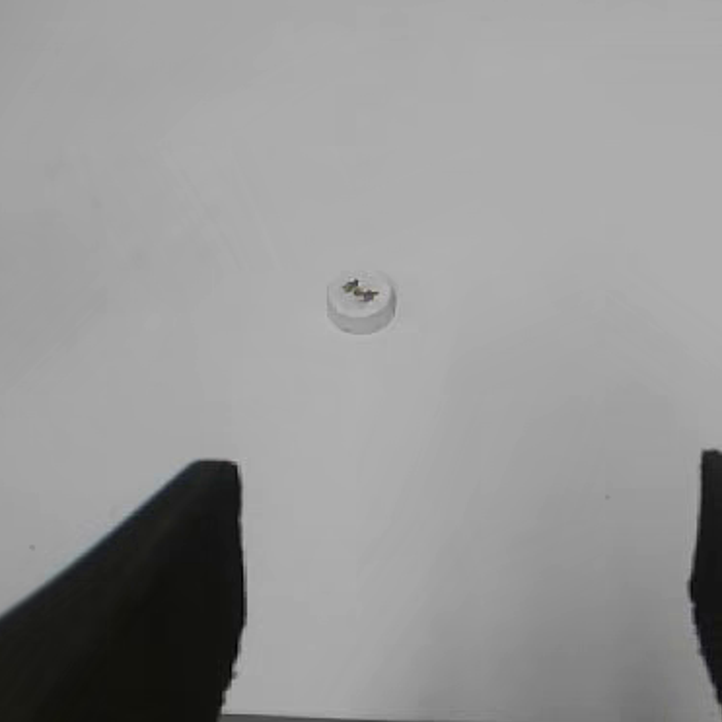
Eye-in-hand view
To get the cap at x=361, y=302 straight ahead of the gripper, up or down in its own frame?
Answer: Down.
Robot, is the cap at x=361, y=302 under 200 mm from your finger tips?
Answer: Nope.
